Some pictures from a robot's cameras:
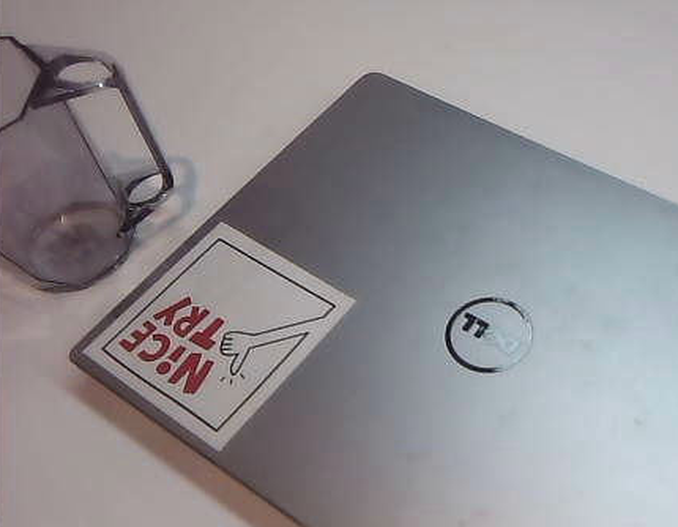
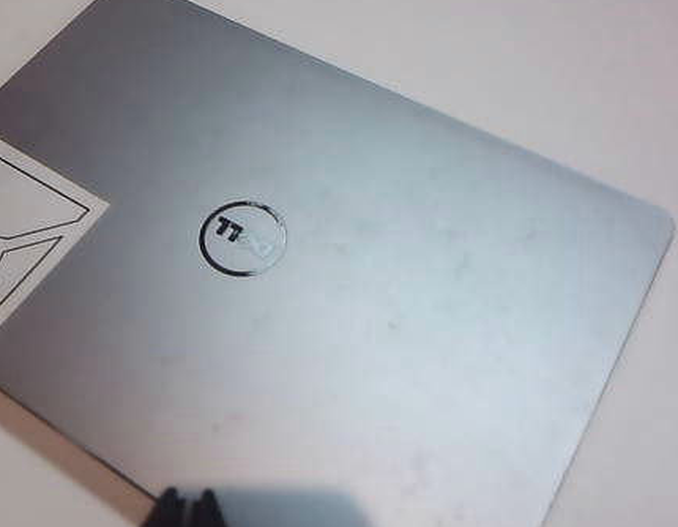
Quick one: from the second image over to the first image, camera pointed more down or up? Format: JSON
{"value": "up"}

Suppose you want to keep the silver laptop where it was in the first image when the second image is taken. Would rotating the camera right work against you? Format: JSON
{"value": "yes"}

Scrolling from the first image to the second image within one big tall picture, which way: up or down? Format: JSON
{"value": "down"}

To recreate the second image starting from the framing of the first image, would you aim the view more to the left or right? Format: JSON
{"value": "right"}

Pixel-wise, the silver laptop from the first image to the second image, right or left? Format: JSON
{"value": "left"}

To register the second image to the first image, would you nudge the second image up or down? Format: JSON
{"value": "down"}

